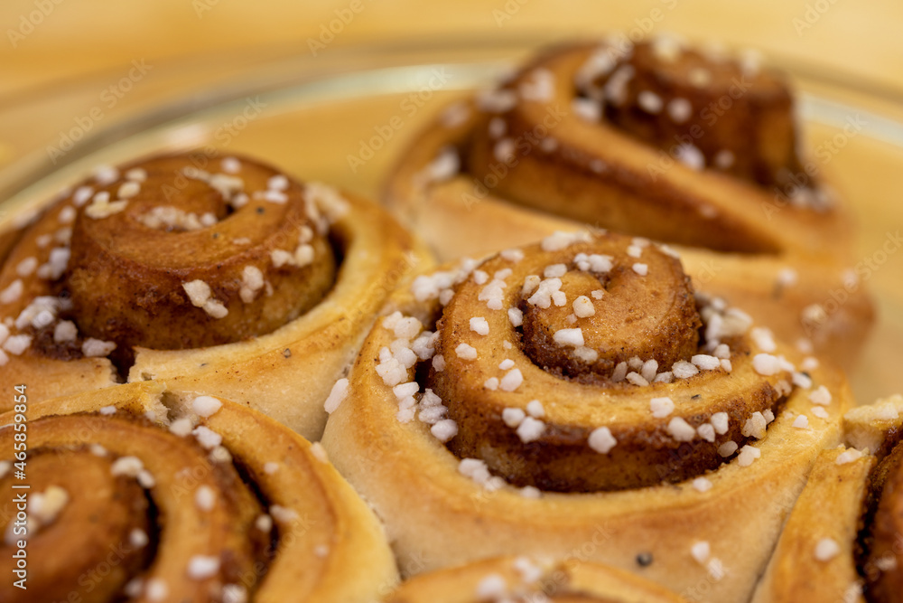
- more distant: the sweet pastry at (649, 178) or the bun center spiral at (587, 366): the sweet pastry
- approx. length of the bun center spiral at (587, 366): 5.5 cm
